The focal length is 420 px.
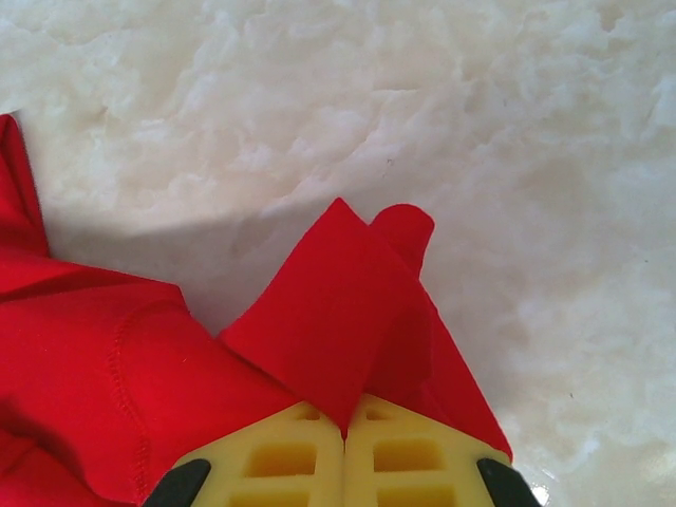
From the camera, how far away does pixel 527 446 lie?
17.8cm

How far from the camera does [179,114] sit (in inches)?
8.74

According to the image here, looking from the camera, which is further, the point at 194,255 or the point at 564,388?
the point at 194,255

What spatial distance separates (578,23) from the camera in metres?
0.199

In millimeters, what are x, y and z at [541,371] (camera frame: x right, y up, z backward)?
(89, -50, -181)

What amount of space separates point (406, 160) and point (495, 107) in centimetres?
5.0

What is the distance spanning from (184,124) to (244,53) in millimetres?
50

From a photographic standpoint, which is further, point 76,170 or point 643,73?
point 76,170

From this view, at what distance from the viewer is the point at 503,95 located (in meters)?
0.200

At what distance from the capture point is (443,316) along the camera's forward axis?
19.0cm

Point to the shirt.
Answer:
(338,306)

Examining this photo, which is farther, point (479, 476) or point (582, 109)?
point (582, 109)

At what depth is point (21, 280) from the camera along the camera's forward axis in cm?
19.6

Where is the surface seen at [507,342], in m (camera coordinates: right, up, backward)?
(0.076, -0.038, -0.185)

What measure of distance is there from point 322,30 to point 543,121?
12.1 cm

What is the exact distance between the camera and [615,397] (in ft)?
0.578

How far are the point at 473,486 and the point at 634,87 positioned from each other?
8.33 inches

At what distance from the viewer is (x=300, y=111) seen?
0.698 ft
